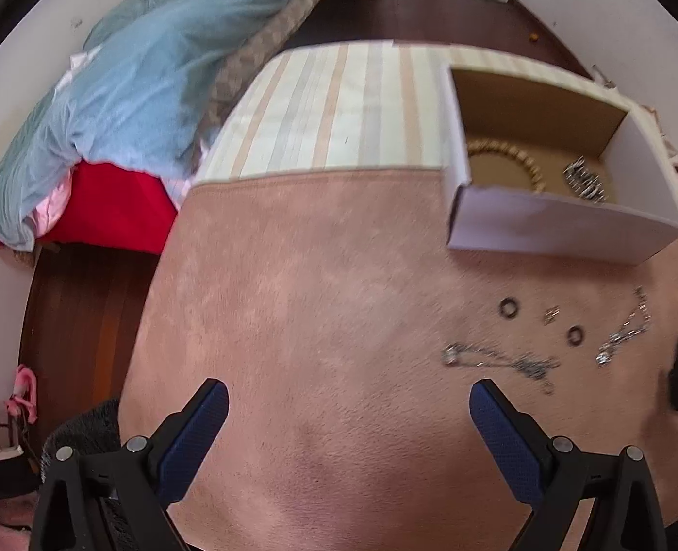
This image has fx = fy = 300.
the blue blanket at x=141, y=77 or the surface at x=100, y=241 farther away	the surface at x=100, y=241
the striped cloth at x=326, y=111 distance from viewpoint	0.268 m
the surface at x=436, y=451 depth estimate	0.149 m
depth reading for the surface at x=421, y=389	0.165 m
est. distance the blue blanket at x=141, y=77 to the surface at x=440, y=180	0.350 m
